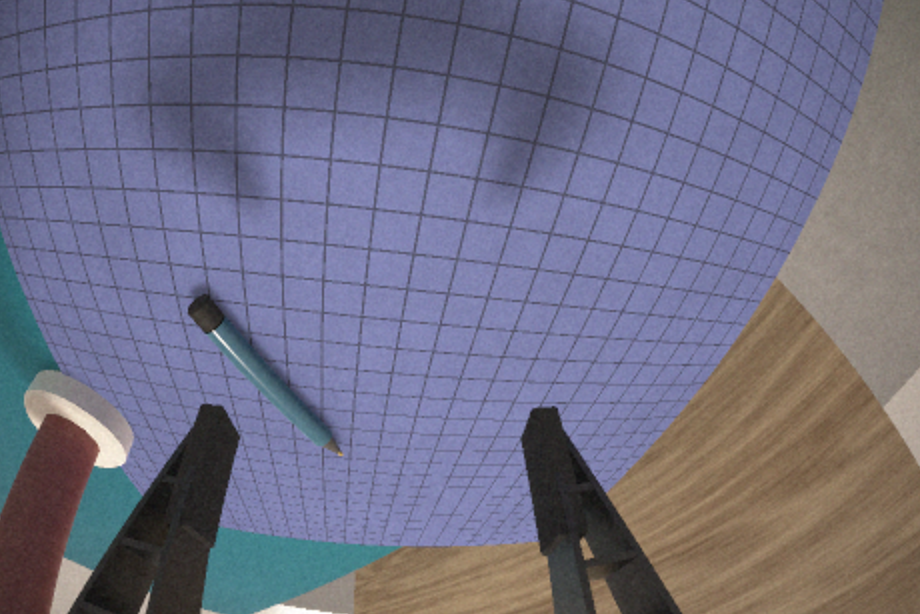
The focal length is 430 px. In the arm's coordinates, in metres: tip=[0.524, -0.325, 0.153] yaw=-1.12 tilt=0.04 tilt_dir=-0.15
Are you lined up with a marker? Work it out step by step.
Marker: pixel (259, 371)
Spot straight below the gripper: (382, 261)
Gap right in the image ≈ -0.061 m
Gap up in the image ≈ -0.054 m
Image right, in the arm's axes = (cos(yaw), sin(yaw)) = (cos(-1.12), sin(-1.12)) = (0.436, -0.900)
Image up, in the arm's axes = (-sin(yaw), cos(yaw)) = (0.900, 0.436)
Move = gap right · image right + gap up · image up = -0.061 · (0.436, -0.900) + (-0.054) · (0.900, 0.436) = (-0.075, 0.031) m
Goal = tip + move = (0.524, -0.325) + (-0.075, 0.031) = (0.449, -0.294) m
Distance to move = √((-0.075)² + 0.031²) = 0.081 m
Lined up (within 0.02 m)? 0.081 ≥ 0.02, so no
